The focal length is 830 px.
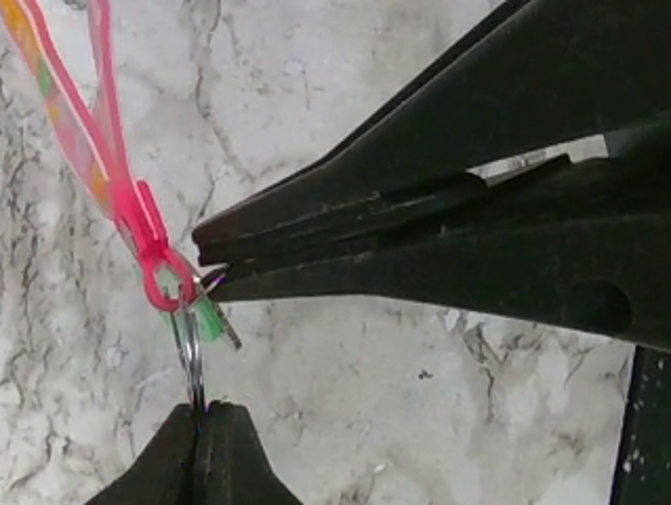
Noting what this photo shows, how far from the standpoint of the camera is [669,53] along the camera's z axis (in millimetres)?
86

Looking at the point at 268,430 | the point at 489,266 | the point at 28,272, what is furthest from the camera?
the point at 268,430

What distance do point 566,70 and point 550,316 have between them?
0.106 feet

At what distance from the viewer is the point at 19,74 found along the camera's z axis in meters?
0.298

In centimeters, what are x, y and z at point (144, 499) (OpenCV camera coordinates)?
(-2.3, 2.9, 9.4)

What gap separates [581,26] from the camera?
0.094 metres

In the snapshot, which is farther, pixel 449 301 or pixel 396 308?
pixel 396 308

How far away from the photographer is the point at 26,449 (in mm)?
293

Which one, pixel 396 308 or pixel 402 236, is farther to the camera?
pixel 396 308

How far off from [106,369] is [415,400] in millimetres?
124

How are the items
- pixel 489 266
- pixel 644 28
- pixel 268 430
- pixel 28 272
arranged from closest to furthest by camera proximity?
pixel 644 28, pixel 489 266, pixel 28 272, pixel 268 430

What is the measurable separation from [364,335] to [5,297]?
139 mm

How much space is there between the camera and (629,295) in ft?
0.332

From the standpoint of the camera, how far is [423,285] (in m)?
0.123

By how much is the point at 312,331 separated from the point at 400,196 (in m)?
0.207

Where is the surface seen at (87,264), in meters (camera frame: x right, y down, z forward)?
(-0.093, 0.004, 0.302)

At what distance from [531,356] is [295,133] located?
133mm

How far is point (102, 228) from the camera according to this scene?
0.997 feet

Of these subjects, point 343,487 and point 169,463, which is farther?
point 343,487

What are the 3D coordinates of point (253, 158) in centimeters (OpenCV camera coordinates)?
(-3.2, -3.6, 32.0)

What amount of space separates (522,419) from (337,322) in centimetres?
8.9

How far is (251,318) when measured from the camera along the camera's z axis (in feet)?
1.042

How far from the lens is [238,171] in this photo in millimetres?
318
